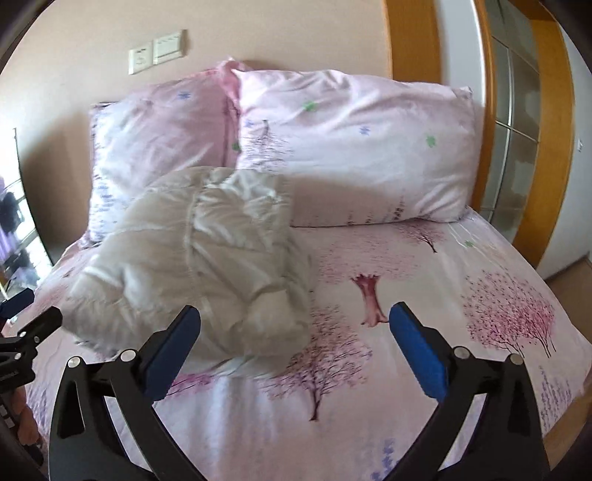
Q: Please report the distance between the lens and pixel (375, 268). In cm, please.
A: 35.0 cm
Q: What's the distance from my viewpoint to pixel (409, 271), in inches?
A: 13.3 in
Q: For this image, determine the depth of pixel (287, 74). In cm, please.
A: 34.1 cm
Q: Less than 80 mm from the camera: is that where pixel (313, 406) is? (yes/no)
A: no
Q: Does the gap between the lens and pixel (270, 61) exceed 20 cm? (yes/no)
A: yes
